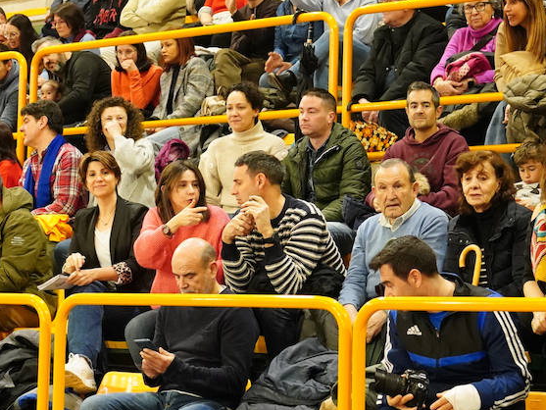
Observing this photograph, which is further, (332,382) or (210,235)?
(210,235)

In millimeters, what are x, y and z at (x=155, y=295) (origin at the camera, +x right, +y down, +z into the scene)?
(-412, 317, 4741)

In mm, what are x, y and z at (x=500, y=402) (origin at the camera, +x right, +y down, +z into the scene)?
(761, 660, 4589)

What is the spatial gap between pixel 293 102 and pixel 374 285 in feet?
9.25

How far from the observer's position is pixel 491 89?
299 inches

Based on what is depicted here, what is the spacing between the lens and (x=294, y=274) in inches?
228

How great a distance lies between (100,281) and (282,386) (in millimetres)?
1728

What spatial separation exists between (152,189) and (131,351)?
196 centimetres

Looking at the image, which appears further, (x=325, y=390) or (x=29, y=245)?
(x=29, y=245)

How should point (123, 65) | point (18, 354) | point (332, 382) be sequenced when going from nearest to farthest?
point (332, 382), point (18, 354), point (123, 65)

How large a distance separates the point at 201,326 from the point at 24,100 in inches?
172

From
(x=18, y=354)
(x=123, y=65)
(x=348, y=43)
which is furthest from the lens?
(x=123, y=65)

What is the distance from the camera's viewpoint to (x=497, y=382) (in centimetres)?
459

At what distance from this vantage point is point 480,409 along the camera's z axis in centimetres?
460

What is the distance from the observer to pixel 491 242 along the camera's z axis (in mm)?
5893

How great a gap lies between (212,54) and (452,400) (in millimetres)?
4791

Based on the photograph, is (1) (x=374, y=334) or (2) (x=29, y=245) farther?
(2) (x=29, y=245)

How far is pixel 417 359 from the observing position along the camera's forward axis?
4.77 m

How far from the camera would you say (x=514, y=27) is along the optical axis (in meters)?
7.42

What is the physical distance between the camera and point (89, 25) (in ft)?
35.4

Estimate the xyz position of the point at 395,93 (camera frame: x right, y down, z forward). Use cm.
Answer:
(72, -65, 790)

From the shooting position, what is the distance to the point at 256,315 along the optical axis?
5.59 metres

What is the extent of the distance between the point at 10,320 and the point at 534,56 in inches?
121
